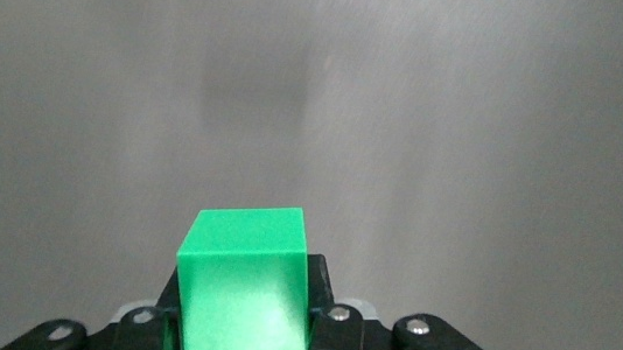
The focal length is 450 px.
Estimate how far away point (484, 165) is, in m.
0.225
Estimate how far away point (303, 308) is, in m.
0.124
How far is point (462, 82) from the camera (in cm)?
21.9
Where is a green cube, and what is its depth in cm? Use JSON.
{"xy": [244, 256], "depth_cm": 12.4}
